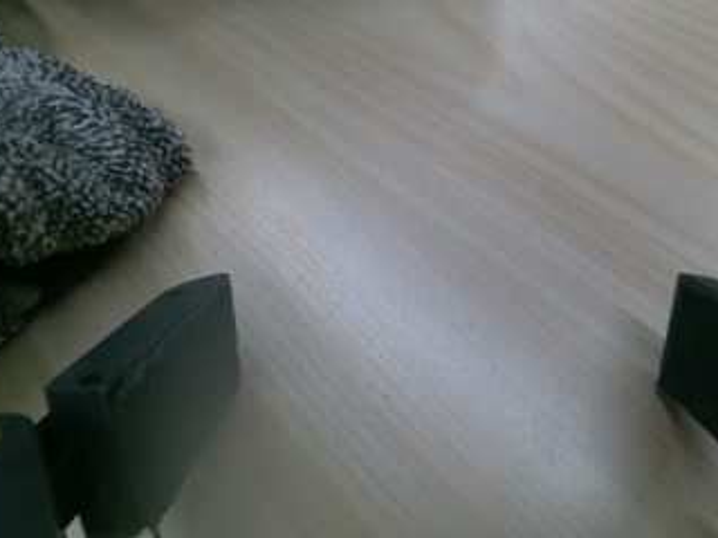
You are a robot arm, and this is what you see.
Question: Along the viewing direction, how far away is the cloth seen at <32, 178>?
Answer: 0.09m

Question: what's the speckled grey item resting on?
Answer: it's resting on a light wood-grain surface.

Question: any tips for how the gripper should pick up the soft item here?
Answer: pinch a fold and lift gently

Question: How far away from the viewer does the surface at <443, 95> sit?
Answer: 0.14m

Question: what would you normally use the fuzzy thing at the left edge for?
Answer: it looks like a towel or cloth, so it's normally for wiping or drying things.

